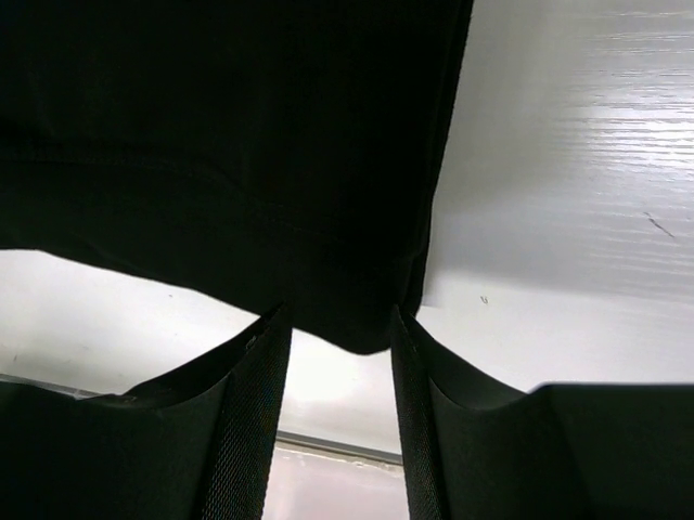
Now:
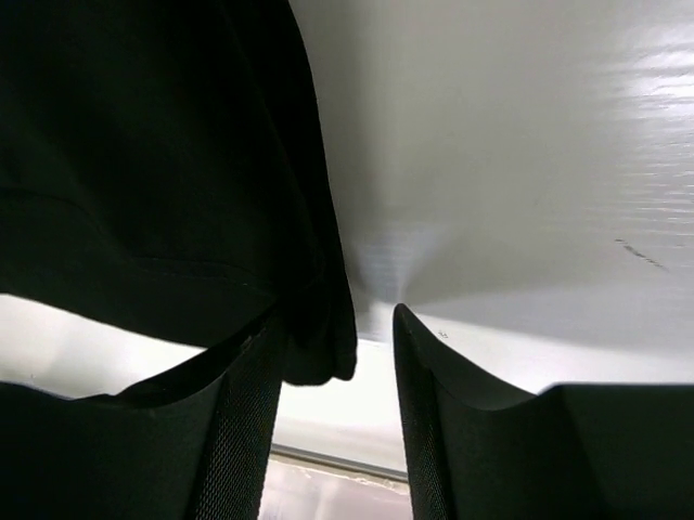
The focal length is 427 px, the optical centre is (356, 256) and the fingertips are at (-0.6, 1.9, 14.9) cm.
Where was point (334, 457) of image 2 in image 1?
[334, 441]
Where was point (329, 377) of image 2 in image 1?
[377, 346]
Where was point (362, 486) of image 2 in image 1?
[359, 471]
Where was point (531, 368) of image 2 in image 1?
[558, 331]
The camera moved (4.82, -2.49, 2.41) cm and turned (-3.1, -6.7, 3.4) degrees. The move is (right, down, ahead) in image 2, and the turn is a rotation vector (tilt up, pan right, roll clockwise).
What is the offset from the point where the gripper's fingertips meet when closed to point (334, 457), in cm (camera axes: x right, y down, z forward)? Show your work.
Match in image 1: (334, 441)
Lens distortion: small
Corrected for the turn = (334, 441) rotated by (3.1, 6.7, -3.4) degrees = (394, 414)
Shift in x = 394 − 334 = 60 px
Pixels from centre = 394 − 356 = 38 px
Depth = (focal length × move right − pixels from centre × move ahead) / shift = (427 × 4.82 − 38 × 2.41) / 60 = (2058.14 − 91.58) / 60 = 1966.56 / 60 = 32.8 cm
Right of the camera ≈ -1.7 cm
Down from the camera ≈ 15.6 cm
Offset = (right, down, depth) − fingertips = (-1.7, 15.6, 32.8) − (-0.6, 1.9, 14.9) = (-1.1, 13.7, 17.9) cm
Between the fingers? no
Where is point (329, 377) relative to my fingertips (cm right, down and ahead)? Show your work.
Match in image 1: (377, 346)
Lens distortion: small
Corrected for the turn = (377, 346) rotated by (3.1, 6.7, -3.4) degrees = (432, 320)
Shift in x = 432 − 329 = 103 px
Pixels from centre = 432 − 356 = 76 px
Depth = (focal length × move right − pixels from centre × move ahead) / shift = (427 × 4.82 − 76 × 2.41) / 103 = (2058.14 − 183.16) / 103 = 1874.98 / 103 = 18.2 cm
Right of the camera = (x − centre x) × depth / focal length = (329 − 356) × 18.2 / 427 = -1.2 cm
Down from the camera = (y − centre y) × depth / focal length = (377 − 256) × 18.2 / 427 = 5.2 cm
Offset = (right, down, depth) − fingertips = (-1.2, 5.2, 18.2) − (-0.6, 1.9, 14.9) = (-0.6, 3.3, 3.3) cm
Between the fingers? no
